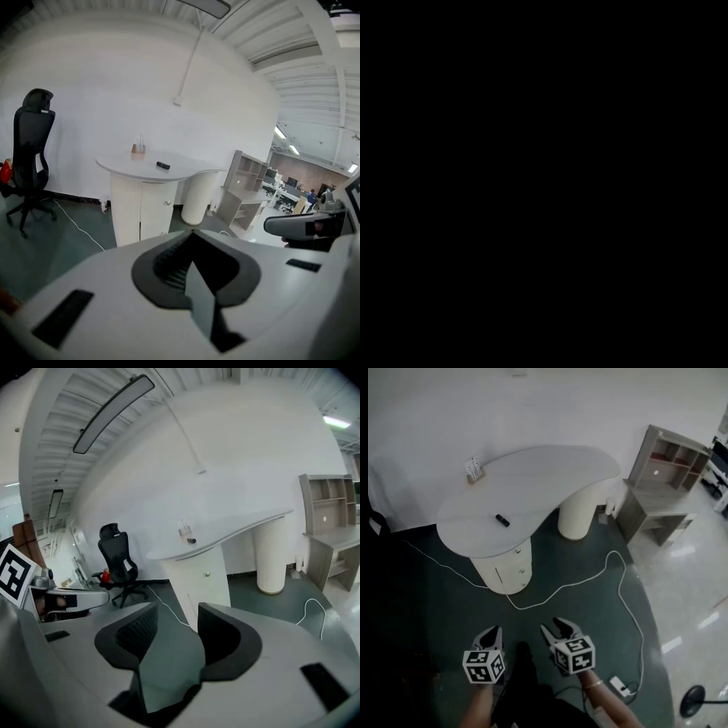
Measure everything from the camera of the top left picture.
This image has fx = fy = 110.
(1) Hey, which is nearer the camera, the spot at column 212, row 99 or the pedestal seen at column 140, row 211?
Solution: The pedestal seen at column 140, row 211.
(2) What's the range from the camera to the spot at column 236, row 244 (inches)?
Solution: 2.8 in.
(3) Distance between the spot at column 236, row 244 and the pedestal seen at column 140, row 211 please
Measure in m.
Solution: 0.492 m.
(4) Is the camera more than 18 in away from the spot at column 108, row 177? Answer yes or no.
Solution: Yes.
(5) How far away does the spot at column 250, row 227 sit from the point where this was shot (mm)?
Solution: 1674 mm.
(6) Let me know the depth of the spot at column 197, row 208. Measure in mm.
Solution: 1165 mm.
